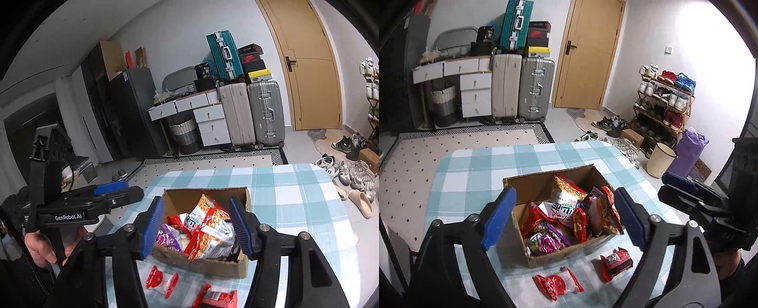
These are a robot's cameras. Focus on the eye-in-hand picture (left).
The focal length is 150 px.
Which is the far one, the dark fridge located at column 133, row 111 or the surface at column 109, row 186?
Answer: dark fridge located at column 133, row 111
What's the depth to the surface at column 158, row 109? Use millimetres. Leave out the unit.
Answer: 1720
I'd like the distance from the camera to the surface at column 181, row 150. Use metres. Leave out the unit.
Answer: 1.995
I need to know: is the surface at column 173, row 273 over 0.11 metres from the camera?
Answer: Yes
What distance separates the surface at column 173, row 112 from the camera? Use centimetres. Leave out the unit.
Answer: 168.6
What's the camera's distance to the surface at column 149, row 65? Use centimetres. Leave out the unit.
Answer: 188.9
